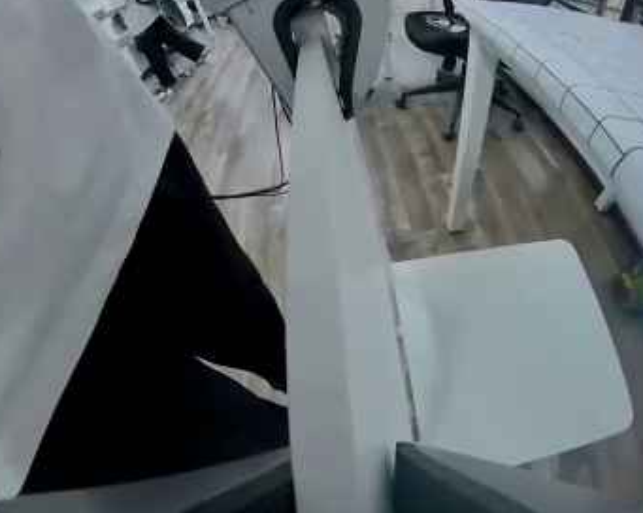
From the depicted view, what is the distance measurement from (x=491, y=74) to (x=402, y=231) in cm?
64.6

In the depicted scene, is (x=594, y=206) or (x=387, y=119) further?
(x=387, y=119)

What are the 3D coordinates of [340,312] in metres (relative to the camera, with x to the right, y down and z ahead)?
(0.006, 0.018, 0.092)

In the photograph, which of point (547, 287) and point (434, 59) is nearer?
point (547, 287)

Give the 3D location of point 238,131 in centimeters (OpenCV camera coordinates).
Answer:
(-55.0, -82.8, 185.9)

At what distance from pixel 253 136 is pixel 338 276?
187.6 centimetres

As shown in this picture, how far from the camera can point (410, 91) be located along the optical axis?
155.1 cm

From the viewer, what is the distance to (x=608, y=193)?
83.0 cm

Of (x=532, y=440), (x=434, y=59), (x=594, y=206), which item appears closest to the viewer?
(x=532, y=440)

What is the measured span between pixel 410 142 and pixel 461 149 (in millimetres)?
676

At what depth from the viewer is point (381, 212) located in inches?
46.45

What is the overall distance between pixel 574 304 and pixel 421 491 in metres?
0.556

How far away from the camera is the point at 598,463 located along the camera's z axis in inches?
18.54

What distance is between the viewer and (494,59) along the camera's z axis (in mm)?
509

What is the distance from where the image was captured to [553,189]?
1022 mm

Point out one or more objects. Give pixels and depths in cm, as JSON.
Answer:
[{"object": "seat", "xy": [508, 347], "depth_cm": 40.5}, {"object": "backrest", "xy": [338, 347], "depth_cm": 8.5}]

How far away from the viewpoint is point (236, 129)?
1883 mm

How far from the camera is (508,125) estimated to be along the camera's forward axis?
1303mm
